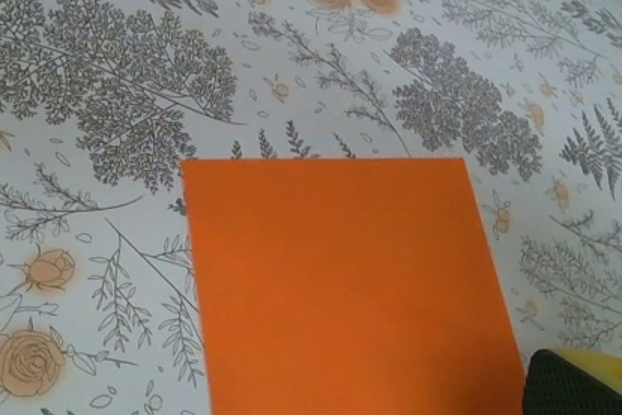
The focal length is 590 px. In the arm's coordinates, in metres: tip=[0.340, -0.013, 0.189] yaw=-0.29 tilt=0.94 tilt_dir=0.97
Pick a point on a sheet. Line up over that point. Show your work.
Sheet: at (343, 313)
Going straight down, the gripper lands at: (77, 408)
Offset right in the picture ≈ 0.131 m
Offset up in the picture ≈ 0.045 m
Picture right, in the arm's axes = (cos(yaw), sin(yaw)) = (cos(-0.29), sin(-0.29)) = (0.958, -0.286)
Picture up, in the arm's axes = (-sin(yaw), cos(yaw)) = (0.286, 0.958)
Move = offset right × picture right + offset up × picture up = 0.131 × (0.958, -0.286) + 0.045 × (0.286, 0.958) = (0.138, 0.006) m
Goal = tip + move = (0.340, -0.013) + (0.138, 0.006) = (0.478, -0.007) m
Distance to move = √(0.138² + 0.006²) = 0.138 m
Already lined up (within 0.02 m)? 0.138 ≥ 0.02, so no
